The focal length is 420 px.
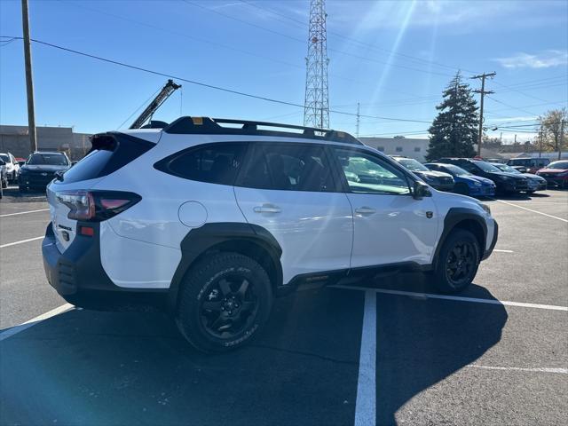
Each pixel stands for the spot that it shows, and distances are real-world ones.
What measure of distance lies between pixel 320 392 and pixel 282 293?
1.00 m

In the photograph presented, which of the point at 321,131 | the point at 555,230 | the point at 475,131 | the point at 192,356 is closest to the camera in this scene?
the point at 192,356

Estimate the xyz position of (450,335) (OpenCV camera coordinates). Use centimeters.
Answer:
(158, 117, 396)

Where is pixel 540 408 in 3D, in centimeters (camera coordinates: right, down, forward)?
(176, 134, 285)

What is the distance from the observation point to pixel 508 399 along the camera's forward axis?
295 cm

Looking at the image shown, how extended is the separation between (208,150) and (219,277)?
1.05 m

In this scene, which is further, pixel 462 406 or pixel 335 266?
pixel 335 266

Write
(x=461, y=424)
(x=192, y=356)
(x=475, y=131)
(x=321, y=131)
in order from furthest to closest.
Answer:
(x=475, y=131) → (x=321, y=131) → (x=192, y=356) → (x=461, y=424)

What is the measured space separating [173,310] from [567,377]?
314 centimetres

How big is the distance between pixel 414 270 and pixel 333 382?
2.01 m

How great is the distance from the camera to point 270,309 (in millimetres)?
3645

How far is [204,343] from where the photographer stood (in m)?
3.37

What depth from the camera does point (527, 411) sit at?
111 inches

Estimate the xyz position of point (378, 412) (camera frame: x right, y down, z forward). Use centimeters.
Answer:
(63, 133, 278)

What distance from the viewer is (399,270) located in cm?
455

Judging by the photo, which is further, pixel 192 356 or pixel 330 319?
pixel 330 319

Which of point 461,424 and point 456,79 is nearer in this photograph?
point 461,424

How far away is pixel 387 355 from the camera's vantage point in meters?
3.55

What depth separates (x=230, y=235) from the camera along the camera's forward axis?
330 cm

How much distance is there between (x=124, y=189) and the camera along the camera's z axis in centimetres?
302

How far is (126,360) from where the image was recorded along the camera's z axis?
11.1 ft

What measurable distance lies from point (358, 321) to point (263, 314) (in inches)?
46.1

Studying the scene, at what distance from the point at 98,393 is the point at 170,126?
2069 mm
